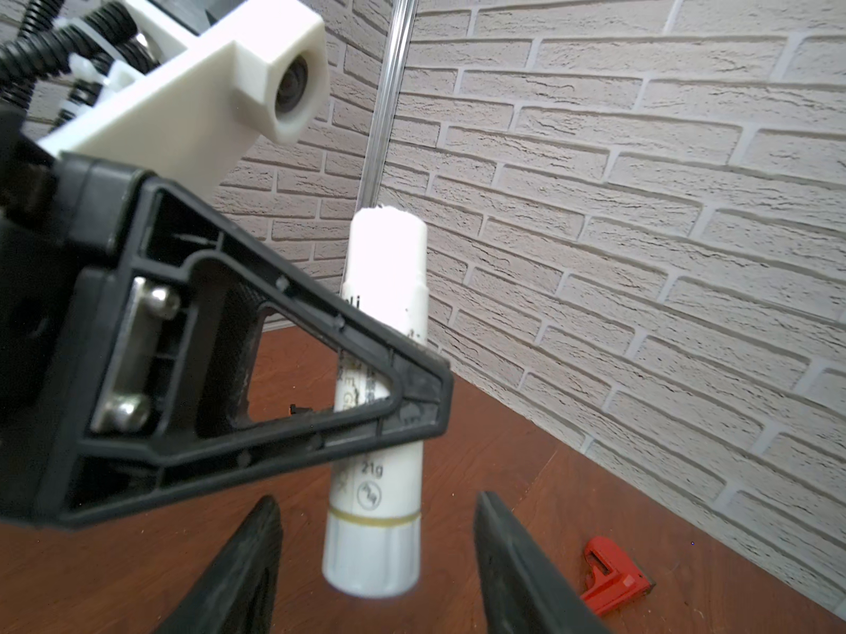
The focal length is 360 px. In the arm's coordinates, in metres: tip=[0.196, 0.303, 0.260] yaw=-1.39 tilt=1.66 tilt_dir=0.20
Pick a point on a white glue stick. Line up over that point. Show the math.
White glue stick: pixel (371, 540)
Where the gripper would land: (373, 512)
Error right in the image ≈ -0.001 m
Error up in the image ≈ -0.010 m
Image right, in the arm's axes = (cos(yaw), sin(yaw)) = (cos(-1.39), sin(-1.39)) = (0.180, -0.984)
Image up, in the arm's axes = (-sin(yaw), cos(yaw)) = (0.984, 0.180)
Move = error right * image right + error up * image up = -0.001 * (0.180, -0.984) + (-0.010) * (0.984, 0.180) = (-0.010, -0.001) m
New position = tip + move = (0.196, 0.303) + (-0.010, -0.001) = (0.186, 0.302) m
Length of the move = sqrt((-0.010)^2 + (-0.001)^2) = 0.010 m
Lined up already (within 0.02 m)? 0.010 < 0.02, so yes
